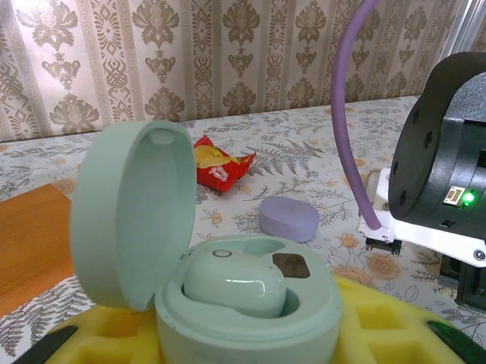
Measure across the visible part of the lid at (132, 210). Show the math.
Real size: about 3.5 cm
Edge pixels: (127, 307), (138, 121)
Size in the image = sqrt((138 - 127)^2 + (307 - 121)^2) = 186 px
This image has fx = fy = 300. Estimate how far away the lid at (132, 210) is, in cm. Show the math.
Distance from the camera = focal length * real size / size in the image = 300 * 3.5 / 186 = 5.6 cm
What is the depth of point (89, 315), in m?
0.065
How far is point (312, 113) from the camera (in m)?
0.597
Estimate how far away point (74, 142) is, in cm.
43.9
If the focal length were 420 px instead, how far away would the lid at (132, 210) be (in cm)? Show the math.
Distance from the camera = focal length * real size / size in the image = 420 * 3.5 / 186 = 7.9 cm
